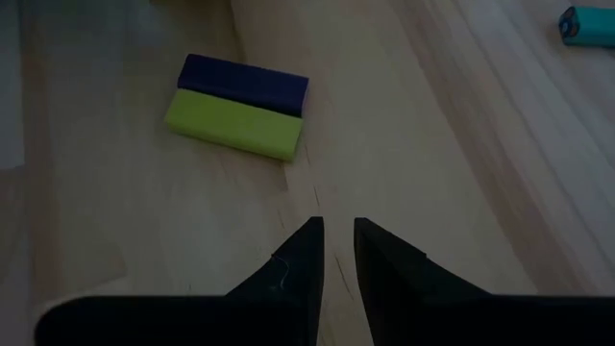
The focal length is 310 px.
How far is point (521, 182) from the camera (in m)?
0.19
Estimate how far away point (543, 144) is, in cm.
19.7
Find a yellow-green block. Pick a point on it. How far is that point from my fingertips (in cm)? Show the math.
Where the fingertips would meet: at (340, 228), depth ≈ 10.9 cm
Yellow-green block: at (237, 125), depth ≈ 17.5 cm
Forward = object depth - fingertip depth = 17.5 - 10.9 = 6.6 cm
Right of the fingertips ≈ -5.1 cm
Down from the fingertips ≈ -4.7 cm
Distance = sqrt(forward^2 + right^2 + down^2) = sqrt(6.6^2 + (-5.1)^2 + (-4.7)^2) = 9.6 cm
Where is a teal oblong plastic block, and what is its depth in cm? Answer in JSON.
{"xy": [586, 22], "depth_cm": 21.6}
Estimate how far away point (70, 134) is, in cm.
18.2
